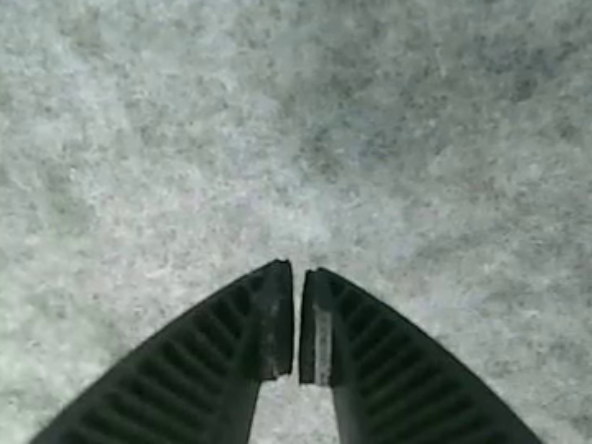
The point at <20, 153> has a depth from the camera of 5.6in.
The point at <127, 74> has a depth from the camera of 5.3in.
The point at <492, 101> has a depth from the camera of 5.0in.
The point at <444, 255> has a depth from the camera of 5.6in.
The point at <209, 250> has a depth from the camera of 5.8in.
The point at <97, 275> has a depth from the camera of 6.0in.
